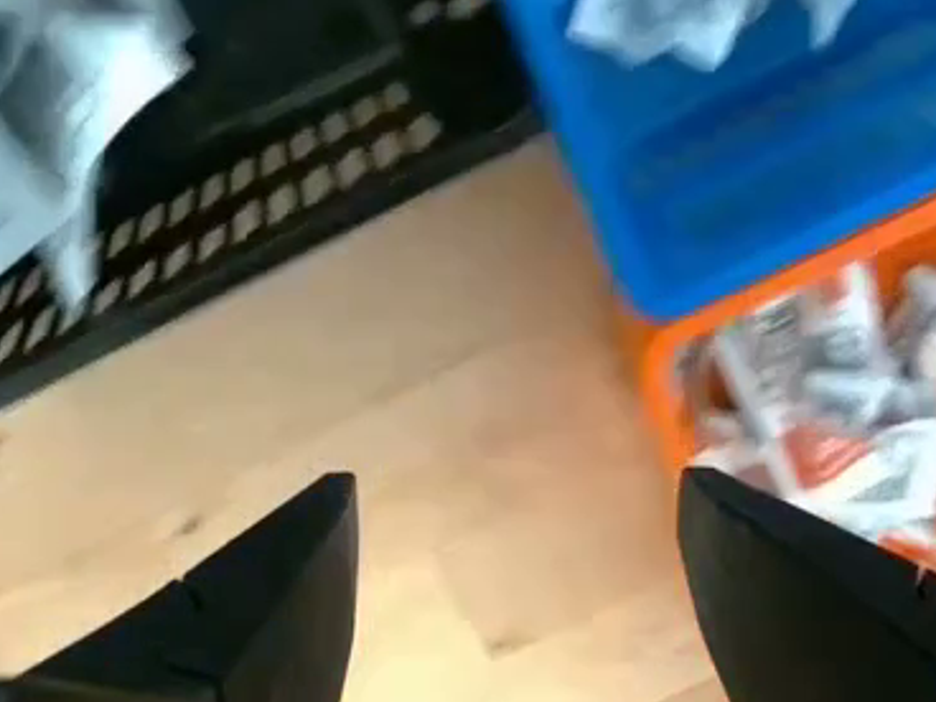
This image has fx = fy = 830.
Input: State the gripper-frame displacement from the fingertips to the black basket at <125, 220>. Report lengths in mm.
Output: 73 mm left, 24 mm up, 68 mm forward
